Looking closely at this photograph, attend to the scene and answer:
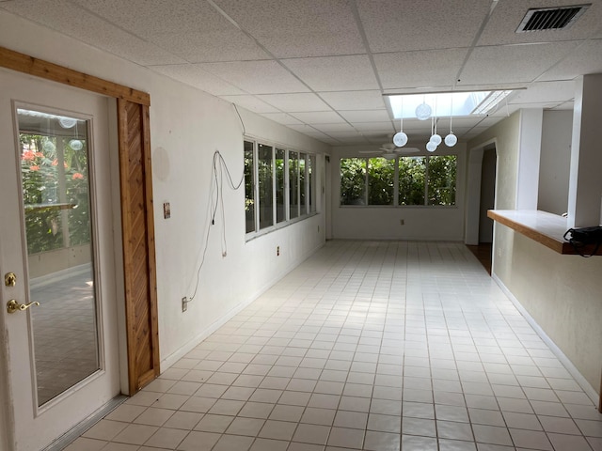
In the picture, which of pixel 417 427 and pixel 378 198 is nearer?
pixel 417 427

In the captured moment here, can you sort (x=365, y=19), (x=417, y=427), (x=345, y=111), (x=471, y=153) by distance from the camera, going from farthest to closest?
(x=471, y=153) > (x=345, y=111) > (x=417, y=427) > (x=365, y=19)

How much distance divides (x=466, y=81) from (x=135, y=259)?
9.97 ft

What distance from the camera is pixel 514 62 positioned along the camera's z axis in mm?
3197

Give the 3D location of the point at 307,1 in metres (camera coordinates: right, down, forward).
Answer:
(0.03, -1.04, 2.08)

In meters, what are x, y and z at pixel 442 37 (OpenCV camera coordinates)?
(0.83, -1.11, 2.62)

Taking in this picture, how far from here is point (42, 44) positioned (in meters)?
2.41

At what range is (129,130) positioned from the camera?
3150mm

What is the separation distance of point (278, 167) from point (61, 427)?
16.6ft

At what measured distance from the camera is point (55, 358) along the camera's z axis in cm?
269

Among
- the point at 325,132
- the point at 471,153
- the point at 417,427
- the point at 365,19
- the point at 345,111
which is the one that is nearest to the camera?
the point at 365,19

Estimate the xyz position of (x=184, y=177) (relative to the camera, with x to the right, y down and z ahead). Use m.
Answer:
(-1.02, -0.43, 3.93)

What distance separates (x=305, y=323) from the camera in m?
4.83

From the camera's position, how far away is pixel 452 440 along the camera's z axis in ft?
8.64

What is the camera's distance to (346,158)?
37.4 feet

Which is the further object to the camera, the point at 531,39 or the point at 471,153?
the point at 471,153

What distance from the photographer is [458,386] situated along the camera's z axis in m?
3.32

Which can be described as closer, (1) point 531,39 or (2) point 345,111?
(1) point 531,39

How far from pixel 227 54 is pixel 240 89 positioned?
1189 mm

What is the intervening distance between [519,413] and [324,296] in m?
3.26

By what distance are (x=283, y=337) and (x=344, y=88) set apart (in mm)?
2455

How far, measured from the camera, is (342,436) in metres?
2.69

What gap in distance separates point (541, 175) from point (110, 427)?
5495 millimetres
